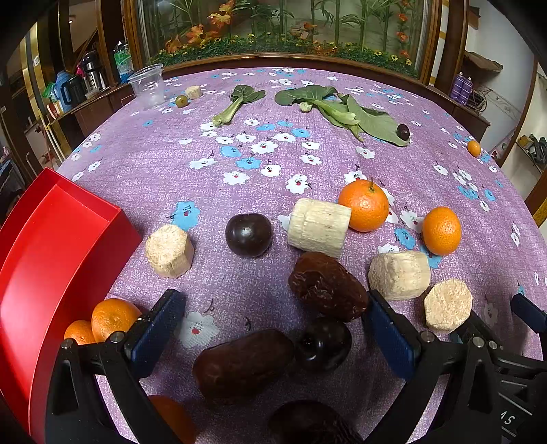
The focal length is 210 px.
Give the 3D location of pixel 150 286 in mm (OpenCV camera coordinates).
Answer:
(-78, 36, 115)

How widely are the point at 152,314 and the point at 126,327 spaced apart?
1.9 centimetres

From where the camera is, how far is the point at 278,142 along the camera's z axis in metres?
0.203

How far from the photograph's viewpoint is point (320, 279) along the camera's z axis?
9.4 cm

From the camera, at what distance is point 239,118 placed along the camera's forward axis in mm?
246

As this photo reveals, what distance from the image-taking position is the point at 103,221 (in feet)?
0.463

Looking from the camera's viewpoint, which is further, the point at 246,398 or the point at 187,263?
the point at 187,263

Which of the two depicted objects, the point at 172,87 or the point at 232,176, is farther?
the point at 172,87

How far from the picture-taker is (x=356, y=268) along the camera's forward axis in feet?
0.402

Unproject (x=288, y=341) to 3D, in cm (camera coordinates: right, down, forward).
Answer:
(0.7, 5.1, 8.6)

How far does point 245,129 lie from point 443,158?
27.7cm

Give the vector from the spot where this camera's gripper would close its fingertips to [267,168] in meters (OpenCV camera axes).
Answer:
(-0.004, -0.088, 0.048)

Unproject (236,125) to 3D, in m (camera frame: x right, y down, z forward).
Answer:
(-0.044, -0.128, 0.232)

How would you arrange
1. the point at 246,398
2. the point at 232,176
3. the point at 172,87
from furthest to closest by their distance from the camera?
the point at 172,87
the point at 232,176
the point at 246,398

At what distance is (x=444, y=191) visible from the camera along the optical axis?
173 mm

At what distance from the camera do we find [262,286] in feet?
0.386

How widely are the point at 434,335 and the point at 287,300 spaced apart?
0.259 ft

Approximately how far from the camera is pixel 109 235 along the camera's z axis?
10.6 centimetres

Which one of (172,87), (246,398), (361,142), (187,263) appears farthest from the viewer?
(172,87)

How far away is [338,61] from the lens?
82.8cm

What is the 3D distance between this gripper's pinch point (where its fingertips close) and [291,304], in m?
0.024

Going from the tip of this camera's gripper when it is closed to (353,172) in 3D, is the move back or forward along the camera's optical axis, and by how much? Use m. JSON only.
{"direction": "forward", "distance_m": 0.045}

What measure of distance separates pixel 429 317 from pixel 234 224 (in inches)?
5.21

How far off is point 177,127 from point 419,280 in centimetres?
30.7

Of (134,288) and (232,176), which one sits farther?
(232,176)

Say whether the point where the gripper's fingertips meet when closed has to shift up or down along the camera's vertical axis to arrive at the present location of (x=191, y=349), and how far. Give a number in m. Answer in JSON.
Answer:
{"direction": "down", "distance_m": 0.029}

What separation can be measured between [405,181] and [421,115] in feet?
1.023
